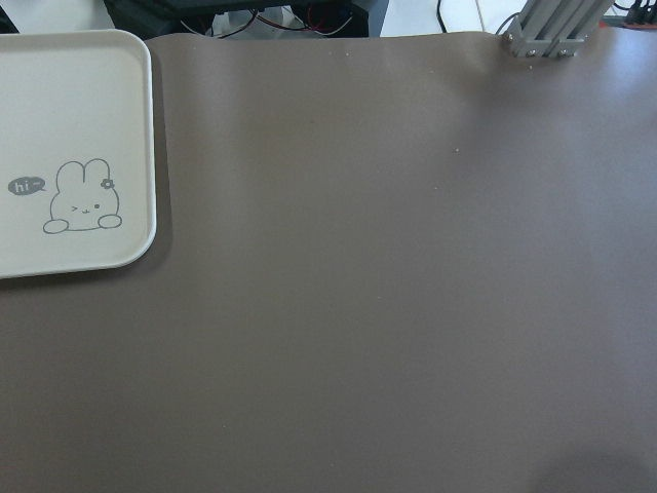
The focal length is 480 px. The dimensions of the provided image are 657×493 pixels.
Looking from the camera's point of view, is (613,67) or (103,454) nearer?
(103,454)

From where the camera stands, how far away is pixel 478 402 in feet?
1.214

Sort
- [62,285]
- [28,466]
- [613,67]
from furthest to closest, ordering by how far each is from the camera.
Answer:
[613,67], [62,285], [28,466]

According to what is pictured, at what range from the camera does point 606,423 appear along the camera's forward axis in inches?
14.74

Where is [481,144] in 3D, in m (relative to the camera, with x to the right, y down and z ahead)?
(0.140, -0.096, 0.438)

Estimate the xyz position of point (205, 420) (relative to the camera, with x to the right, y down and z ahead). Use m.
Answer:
(-0.090, 0.125, 0.348)

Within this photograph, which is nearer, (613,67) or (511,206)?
(511,206)

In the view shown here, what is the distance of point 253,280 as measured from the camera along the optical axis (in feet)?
1.250

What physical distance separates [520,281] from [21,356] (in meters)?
0.394

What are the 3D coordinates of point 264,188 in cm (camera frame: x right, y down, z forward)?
(-5.5, -5.2, 40.5)

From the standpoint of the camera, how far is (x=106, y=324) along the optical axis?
36.1 centimetres

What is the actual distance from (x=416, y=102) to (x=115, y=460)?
38.3 cm

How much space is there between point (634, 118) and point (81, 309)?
0.525m

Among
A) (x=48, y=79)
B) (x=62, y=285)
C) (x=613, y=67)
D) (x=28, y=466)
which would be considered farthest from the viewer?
(x=613, y=67)

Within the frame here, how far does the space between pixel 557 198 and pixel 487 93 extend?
0.119m

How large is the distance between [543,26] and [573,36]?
0.042 meters

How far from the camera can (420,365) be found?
14.73 inches

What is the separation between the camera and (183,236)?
1.266 feet

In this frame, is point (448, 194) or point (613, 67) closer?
point (448, 194)

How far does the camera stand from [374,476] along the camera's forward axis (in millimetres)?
347

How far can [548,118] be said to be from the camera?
45.3 centimetres

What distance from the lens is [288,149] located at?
41.7cm

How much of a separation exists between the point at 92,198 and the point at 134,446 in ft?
0.638
